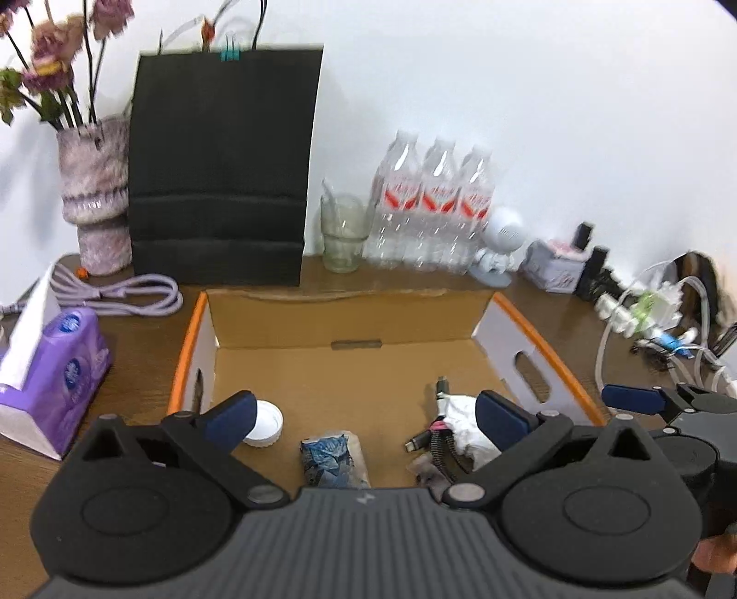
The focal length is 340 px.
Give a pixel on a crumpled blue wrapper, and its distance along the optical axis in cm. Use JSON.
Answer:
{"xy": [332, 457], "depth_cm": 23.8}

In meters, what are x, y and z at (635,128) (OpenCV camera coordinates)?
(0.569, -0.381, 0.485)

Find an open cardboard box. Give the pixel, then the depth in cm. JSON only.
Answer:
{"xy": [349, 322], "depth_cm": 36.7}

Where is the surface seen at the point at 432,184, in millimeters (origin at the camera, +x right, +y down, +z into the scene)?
(100, -187, 491)

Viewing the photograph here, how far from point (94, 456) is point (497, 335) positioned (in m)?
0.386

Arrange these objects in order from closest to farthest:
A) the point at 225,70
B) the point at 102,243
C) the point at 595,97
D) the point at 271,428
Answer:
the point at 271,428, the point at 225,70, the point at 102,243, the point at 595,97

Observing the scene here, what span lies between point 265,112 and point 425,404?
1.221 feet

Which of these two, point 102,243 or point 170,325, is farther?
point 102,243

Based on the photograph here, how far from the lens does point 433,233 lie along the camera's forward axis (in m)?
0.540

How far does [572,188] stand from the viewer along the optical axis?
564mm

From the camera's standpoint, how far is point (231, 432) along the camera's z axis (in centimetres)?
10.9

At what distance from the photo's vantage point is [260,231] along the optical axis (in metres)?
0.426

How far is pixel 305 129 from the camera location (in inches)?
14.43

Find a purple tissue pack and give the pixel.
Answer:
[55, 368]

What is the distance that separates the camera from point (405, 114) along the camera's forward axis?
465 millimetres

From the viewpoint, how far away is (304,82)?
33.6 centimetres

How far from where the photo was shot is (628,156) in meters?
0.522

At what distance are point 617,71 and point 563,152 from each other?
0.240m

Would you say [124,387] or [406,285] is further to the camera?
[406,285]

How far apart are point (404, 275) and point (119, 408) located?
44.6 cm

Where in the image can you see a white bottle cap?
(263, 423)
